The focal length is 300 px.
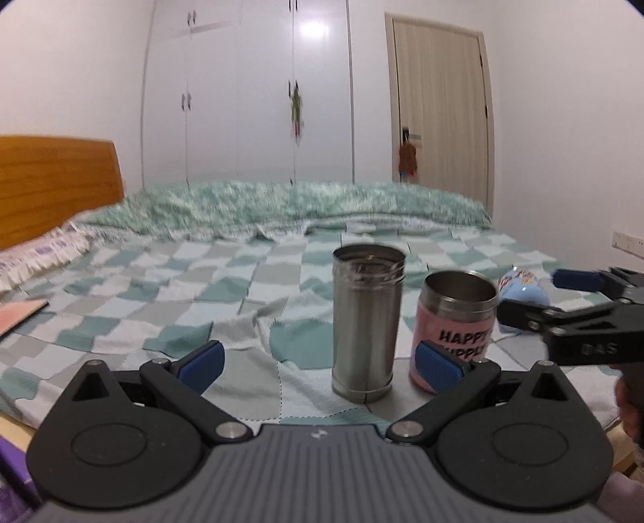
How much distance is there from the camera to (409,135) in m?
2.099

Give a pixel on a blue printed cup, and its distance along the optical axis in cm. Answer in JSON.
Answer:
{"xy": [523, 289], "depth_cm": 35.3}

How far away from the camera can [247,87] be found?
195.7cm

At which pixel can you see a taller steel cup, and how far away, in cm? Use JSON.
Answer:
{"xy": [366, 326], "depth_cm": 24.8}

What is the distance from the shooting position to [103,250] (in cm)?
79.1

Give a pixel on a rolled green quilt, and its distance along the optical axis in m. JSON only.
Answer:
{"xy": [281, 204], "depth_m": 1.116}

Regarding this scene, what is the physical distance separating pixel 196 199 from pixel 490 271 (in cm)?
110.7

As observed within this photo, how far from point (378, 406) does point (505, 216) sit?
246.3 cm

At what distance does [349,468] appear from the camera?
4.9 centimetres

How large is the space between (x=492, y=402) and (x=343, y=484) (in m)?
0.067

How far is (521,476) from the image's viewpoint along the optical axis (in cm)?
3.8

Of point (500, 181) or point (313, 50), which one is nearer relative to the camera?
point (313, 50)

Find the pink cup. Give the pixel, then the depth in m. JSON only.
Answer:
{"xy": [455, 321], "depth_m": 0.241}

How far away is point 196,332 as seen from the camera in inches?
14.18

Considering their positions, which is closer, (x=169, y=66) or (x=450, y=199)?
(x=450, y=199)

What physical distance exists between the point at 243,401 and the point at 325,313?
0.211 meters

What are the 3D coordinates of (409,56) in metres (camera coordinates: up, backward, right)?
(1.702, -1.903, 0.707)

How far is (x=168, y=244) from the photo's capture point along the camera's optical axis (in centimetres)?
87.2

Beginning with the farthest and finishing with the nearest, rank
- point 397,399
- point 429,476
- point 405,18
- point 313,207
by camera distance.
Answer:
point 405,18
point 313,207
point 397,399
point 429,476

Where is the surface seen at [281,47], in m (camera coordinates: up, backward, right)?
(1.725, -1.864, -0.314)

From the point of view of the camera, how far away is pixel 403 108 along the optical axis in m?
2.036
